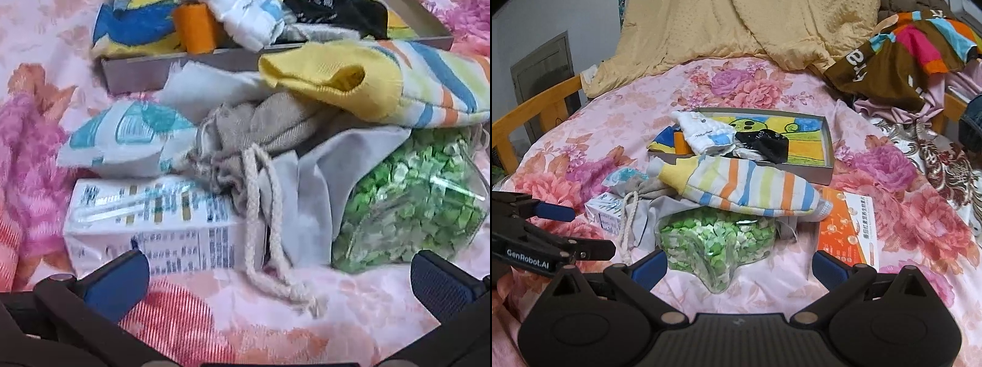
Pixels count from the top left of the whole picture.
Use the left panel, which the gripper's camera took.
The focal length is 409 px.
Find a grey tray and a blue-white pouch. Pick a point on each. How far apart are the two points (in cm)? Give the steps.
Grey tray: pixel (136, 73), depth ≈ 31.8 cm
Blue-white pouch: pixel (128, 135), depth ≈ 21.2 cm
Offset in the image plane ≈ 6.7 cm
Depth offset = 31.8 − 21.2 = 10.6 cm
Straight-line distance = √(offset in the image plane² + depth offset²) = √(6.7² + 10.6²) = 12.5 cm
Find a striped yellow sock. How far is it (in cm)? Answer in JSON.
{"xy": [412, 85], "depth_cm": 21.1}
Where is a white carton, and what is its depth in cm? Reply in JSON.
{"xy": [149, 222], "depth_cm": 20.1}
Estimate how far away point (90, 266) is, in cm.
19.9
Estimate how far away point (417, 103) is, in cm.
21.3
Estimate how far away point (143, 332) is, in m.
0.171
